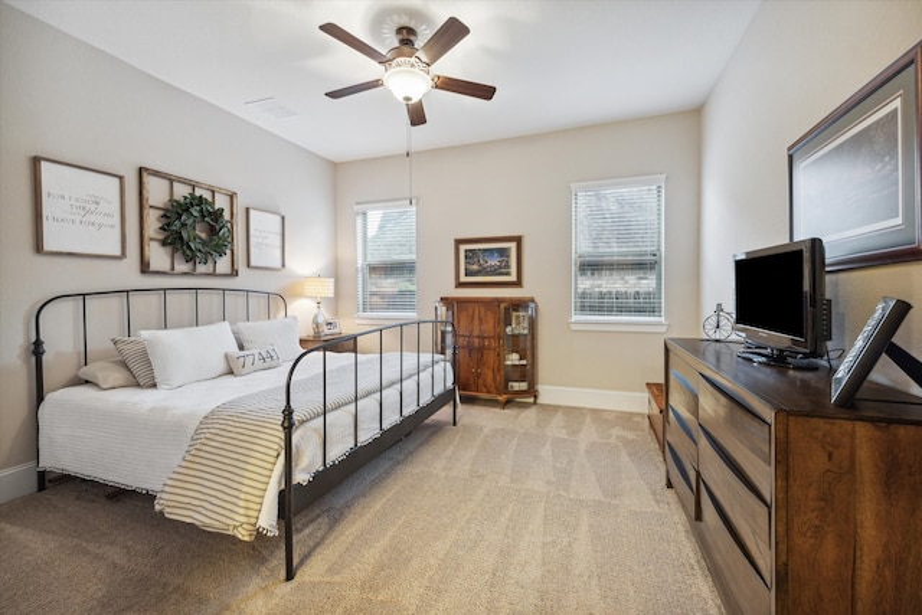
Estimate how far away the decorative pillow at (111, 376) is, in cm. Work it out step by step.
Edges: (78, 377), (130, 372)
Physical size ≈ 32.8 cm
Size in the image = sqrt((130 - 78)^2 + (377 - 372)^2) = 52 px
Focal length ≈ 390 px
Depth = focal length * physical size / size in the image = 390 * 32.8 / 52 = 246.0 cm
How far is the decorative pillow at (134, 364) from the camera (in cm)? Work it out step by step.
Edges: (126, 337), (152, 387)
Physical size ≈ 36.3 cm
Size in the image = sqrt((152 - 126)^2 + (387 - 337)^2) = 56 px
Depth = focal length * physical size / size in the image = 390 * 36.3 / 56 = 252.8 cm
